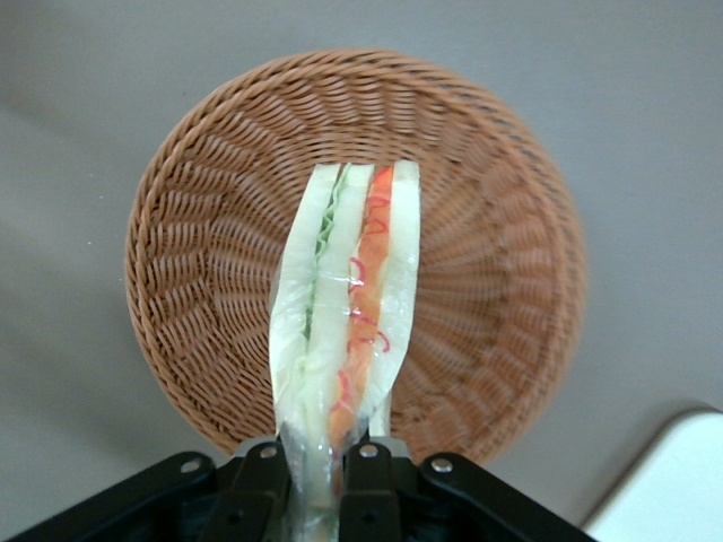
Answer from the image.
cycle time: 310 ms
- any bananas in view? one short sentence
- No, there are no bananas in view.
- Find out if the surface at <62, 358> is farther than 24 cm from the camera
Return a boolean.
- true
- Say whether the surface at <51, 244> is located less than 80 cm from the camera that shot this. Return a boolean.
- true
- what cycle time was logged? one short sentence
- The logged cycle time was 310 ms.
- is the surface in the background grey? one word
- Yes
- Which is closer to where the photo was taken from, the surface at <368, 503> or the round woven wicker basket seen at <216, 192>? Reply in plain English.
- Depth-wise, of the surface at <368, 503> and the round woven wicker basket seen at <216, 192>, the nearer is the surface at <368, 503>.
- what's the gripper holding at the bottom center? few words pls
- a wrapped sandwich
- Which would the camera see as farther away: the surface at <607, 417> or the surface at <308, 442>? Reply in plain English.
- Comparing the surface at <308, 442> and the surface at <607, 417>, the more distant object is the surface at <607, 417>.
